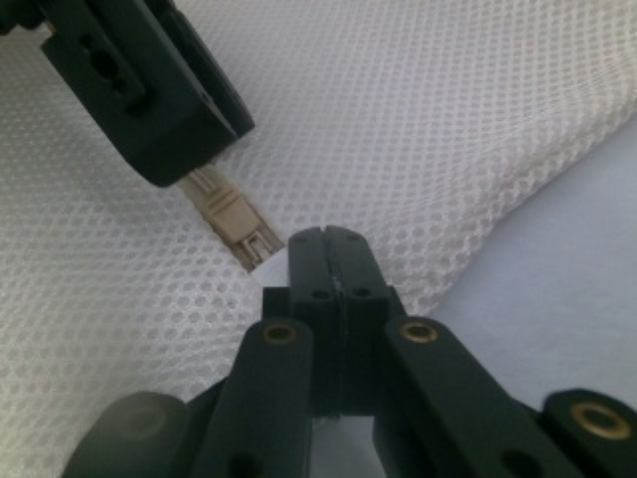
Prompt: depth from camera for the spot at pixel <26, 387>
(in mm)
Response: 86

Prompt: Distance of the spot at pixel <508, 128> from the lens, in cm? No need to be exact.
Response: 14

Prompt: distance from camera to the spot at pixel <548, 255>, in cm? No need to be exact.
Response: 14

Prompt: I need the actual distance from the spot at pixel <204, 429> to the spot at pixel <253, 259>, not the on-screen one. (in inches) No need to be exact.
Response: 2

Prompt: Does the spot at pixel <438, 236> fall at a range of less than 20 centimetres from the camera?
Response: Yep.

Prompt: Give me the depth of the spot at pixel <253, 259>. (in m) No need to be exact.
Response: 0.10

